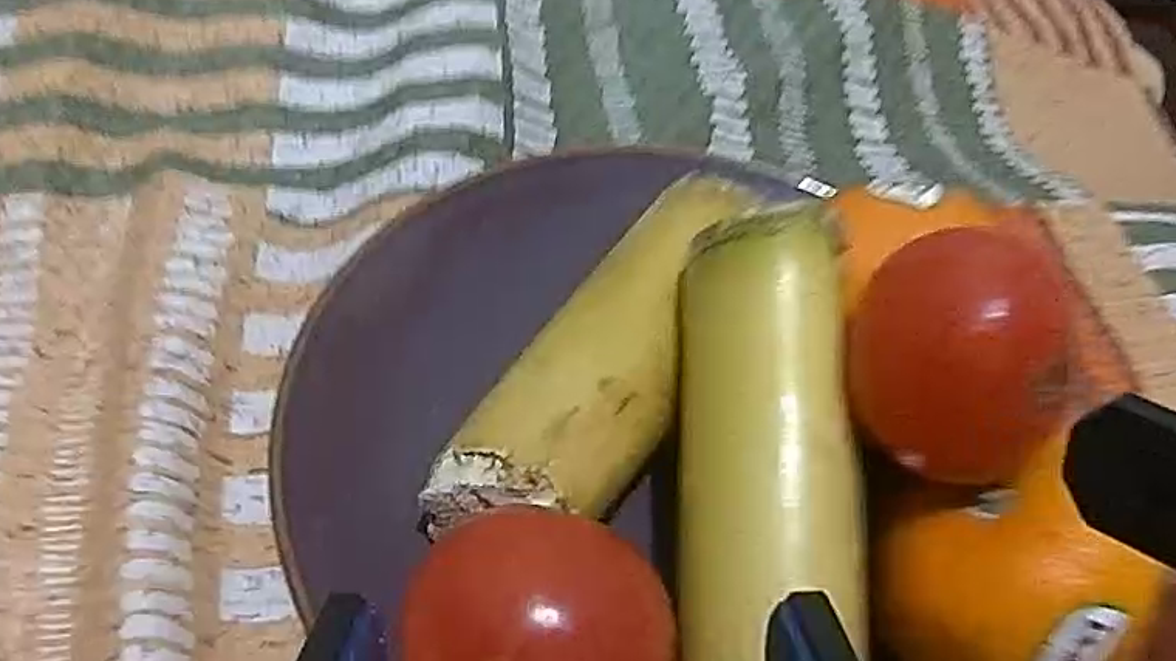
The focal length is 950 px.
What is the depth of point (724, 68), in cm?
32.3
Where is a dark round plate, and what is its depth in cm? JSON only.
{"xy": [454, 288], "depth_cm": 23.1}
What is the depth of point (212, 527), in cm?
19.3
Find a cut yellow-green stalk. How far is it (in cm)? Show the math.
Location: (772, 469)
Edge pixels: (679, 481), (862, 485)
Apparent span = sqrt((862 - 679)^2 + (485 - 481)^2) = 183 px
Physical span ≈ 3.5 cm
Distance = focal length * physical span / apparent span = 950 * 3.5 / 183 = 18.2 cm
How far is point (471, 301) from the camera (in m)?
0.230
